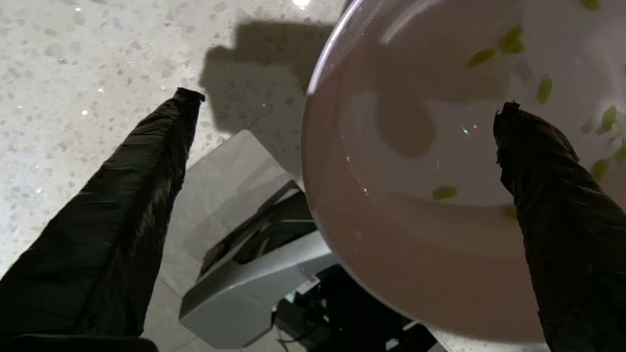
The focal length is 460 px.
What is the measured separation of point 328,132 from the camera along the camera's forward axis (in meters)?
0.14

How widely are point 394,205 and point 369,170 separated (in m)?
0.01

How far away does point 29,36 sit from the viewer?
0.498 ft

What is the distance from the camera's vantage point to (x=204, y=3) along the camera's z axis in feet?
0.46

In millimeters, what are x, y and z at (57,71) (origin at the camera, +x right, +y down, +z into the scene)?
(-90, -37, 157)

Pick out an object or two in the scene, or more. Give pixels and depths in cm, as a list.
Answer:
- bowl [478,187]: 16.1 cm

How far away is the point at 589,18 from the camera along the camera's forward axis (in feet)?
0.43

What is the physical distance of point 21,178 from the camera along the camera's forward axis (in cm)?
18.3

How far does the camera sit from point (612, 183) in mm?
154

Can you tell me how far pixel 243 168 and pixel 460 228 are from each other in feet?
0.26

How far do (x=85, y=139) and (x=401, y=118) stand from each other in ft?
0.38

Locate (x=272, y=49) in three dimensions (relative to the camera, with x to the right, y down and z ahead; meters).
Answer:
(-0.013, -0.041, 0.145)

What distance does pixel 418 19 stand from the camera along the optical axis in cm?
13.3

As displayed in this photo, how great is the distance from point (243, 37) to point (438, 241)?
94 mm

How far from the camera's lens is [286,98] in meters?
0.15
